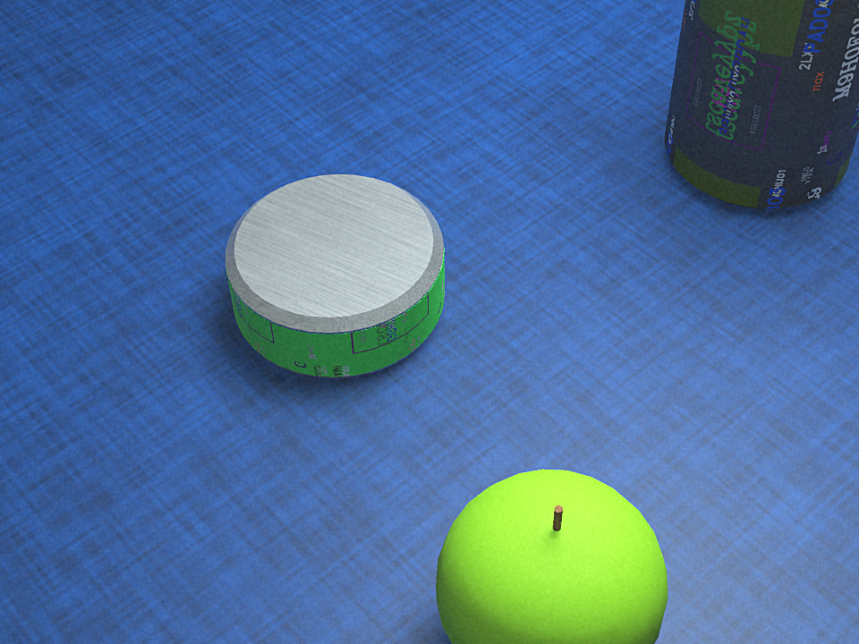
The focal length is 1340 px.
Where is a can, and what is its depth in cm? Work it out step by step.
Pixel: (336, 275)
Edges: (227, 276), (444, 276)
Apparent size = 444 - 227 = 217 px
Real size: about 8.2 cm
Distance = focal length * real size / apparent size = 1340 * 8.2 / 217 = 50.6 cm
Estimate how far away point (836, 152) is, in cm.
55.4
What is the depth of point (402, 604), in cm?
45.4
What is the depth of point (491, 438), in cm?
49.9
